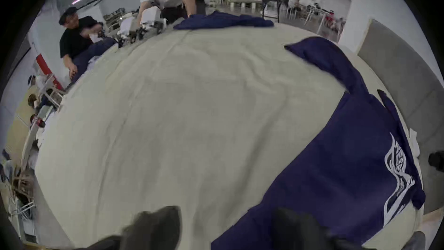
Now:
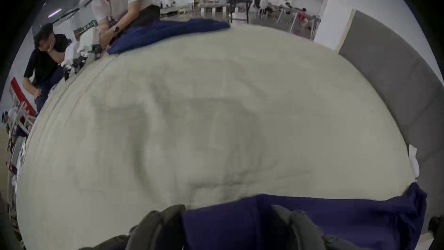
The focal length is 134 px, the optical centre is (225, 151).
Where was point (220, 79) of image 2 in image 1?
[287, 54]
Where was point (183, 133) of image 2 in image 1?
[279, 68]
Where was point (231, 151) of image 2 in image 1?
[302, 78]
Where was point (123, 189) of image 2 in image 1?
[254, 80]
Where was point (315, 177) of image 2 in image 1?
[337, 97]
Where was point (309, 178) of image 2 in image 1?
[334, 96]
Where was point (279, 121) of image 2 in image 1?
[318, 75]
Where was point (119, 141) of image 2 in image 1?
[242, 64]
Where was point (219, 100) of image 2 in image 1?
[290, 62]
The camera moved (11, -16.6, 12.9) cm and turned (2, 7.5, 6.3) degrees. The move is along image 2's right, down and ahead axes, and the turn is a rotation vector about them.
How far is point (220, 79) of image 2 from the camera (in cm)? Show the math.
Match in image 1: (287, 54)
Lens distortion: too large to triangulate
Depth by eye ≈ 18.2 cm
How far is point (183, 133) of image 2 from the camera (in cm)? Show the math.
Match in image 1: (279, 68)
Lens distortion: too large to triangulate
Depth by eye ≈ 13.6 cm
